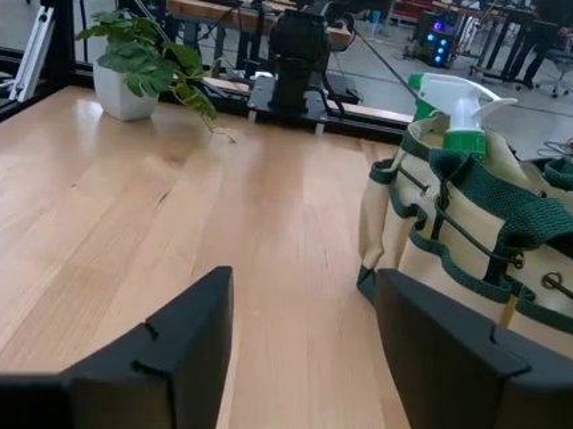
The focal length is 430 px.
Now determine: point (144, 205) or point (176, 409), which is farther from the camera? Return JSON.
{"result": "point (144, 205)"}
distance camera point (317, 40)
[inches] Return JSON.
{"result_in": 24.5}
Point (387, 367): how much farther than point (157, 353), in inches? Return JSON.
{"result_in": 9.1}
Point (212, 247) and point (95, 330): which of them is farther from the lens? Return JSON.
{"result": "point (212, 247)"}
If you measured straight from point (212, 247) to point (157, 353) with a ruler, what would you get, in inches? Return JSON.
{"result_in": 12.3}
